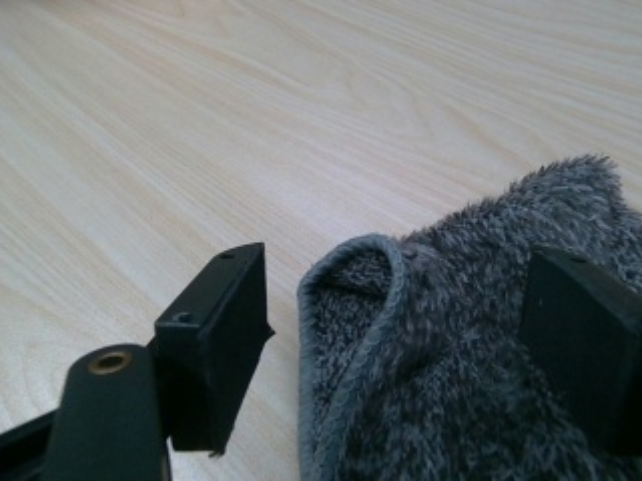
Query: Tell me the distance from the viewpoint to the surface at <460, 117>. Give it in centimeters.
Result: Around 20 centimeters.
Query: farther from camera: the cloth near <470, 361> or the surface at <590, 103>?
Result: The surface at <590, 103> is further.
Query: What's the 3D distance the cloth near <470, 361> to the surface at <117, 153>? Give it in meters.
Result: I get 0.18 meters.
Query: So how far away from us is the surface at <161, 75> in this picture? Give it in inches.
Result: Approximately 9 inches.
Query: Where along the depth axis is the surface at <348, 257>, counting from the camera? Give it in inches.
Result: Estimated at 5 inches.
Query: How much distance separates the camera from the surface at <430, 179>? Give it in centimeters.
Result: It's 18 centimeters away.
